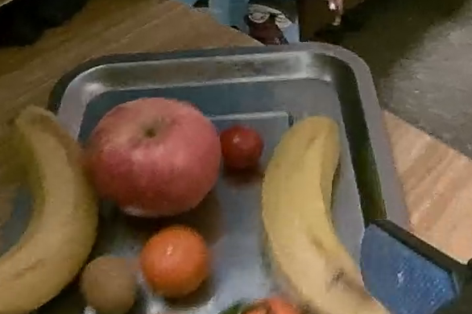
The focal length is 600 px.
### Which of the red apple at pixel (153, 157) or the small brown fruit at pixel (108, 284) would leave less free room in a box after being packed?
the red apple

### Would pulling the yellow banana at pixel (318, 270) to the left bring it closer to the centre of the photo?
yes

### If you cut the photo vertically between the red apple and the yellow banana, would the yellow banana be on the right-hand piece?
yes

### Is the horizontal gap from the red apple to the left edge bigger than half the image width?
no

